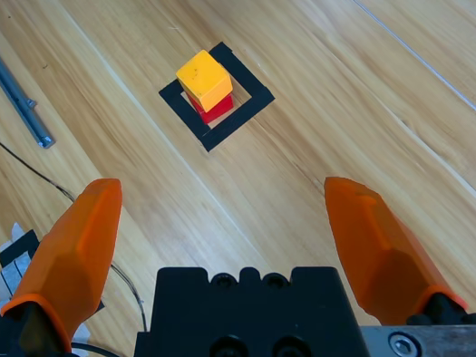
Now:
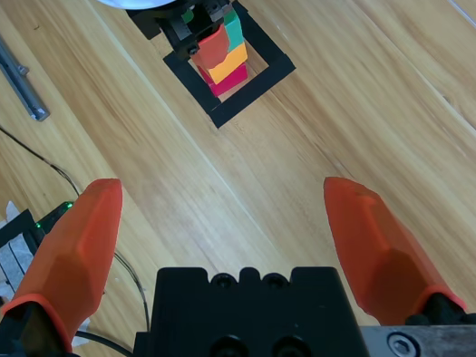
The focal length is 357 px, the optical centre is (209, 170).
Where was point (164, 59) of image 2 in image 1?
[159, 92]
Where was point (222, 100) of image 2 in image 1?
[211, 127]
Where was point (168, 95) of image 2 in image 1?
[163, 124]
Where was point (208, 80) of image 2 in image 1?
[198, 109]
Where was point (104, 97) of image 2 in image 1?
[106, 126]
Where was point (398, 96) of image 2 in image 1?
[363, 121]
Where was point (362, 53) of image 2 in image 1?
[331, 85]
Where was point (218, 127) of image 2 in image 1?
[208, 150]
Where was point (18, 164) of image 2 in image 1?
[24, 188]
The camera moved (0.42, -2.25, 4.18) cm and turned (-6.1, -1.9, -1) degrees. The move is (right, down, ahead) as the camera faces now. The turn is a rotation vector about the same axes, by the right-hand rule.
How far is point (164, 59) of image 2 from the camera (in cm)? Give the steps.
Match in image 1: (159, 92)
Lens distortion: small
Without the rotation = (159, 92) rotated by (6.1, 1.9, 1) degrees = (171, 51)
Shift in y = 51 − 59 = -8 px, too small to triangulate
Depth by eye ≈ 39.4 cm
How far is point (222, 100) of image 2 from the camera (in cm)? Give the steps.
Match in image 1: (211, 127)
Lens distortion: small
Without the rotation = (211, 127) rotated by (6.1, 1.9, 1) degrees = (224, 88)
Shift in y = 88 − 100 = -12 px
Pixels from centre = 88 − 170 = -82 px
Depth = (focal length × move down − pixels from centre × move ahead) / shift = (357 × (-2.25) − (-82) × 4.18) / (-12) = (-803.25 − (-342.76)) / (-12) = -460.49 / (-12) = 38.4 cm
